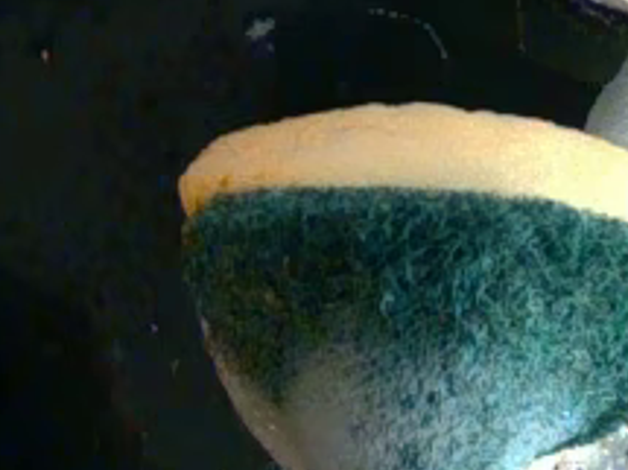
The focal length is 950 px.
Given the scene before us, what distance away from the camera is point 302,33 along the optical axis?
182mm

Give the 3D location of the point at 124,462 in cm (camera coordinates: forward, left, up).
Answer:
(15.5, 2.9, -3.5)

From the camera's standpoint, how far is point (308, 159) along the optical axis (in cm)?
8.0

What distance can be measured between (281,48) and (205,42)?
1.6cm

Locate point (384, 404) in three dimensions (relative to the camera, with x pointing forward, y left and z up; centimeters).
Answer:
(8.0, -0.6, -1.4)

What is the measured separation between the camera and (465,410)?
8.0 cm

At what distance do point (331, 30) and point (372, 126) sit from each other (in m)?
0.108

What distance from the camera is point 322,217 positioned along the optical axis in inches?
3.05

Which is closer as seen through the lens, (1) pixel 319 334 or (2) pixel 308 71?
(1) pixel 319 334

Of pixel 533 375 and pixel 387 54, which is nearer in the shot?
pixel 533 375

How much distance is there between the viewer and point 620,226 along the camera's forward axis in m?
0.079

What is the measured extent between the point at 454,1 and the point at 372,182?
138 millimetres

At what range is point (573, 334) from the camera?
0.081 metres

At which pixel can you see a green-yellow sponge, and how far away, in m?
[468,322], 0.078 m

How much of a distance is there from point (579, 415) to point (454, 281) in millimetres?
19

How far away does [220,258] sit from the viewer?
83 millimetres

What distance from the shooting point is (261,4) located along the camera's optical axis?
7.03 inches

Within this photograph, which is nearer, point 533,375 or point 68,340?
point 533,375
